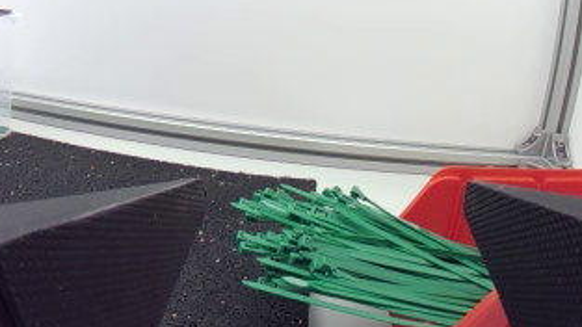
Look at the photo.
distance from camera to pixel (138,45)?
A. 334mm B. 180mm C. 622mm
C

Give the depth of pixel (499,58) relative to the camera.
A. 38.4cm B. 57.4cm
B

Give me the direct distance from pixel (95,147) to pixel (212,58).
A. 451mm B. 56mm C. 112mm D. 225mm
D

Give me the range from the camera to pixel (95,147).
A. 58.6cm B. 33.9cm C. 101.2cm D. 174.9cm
A

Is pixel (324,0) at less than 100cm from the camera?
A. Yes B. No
A

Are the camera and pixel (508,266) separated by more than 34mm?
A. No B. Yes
B

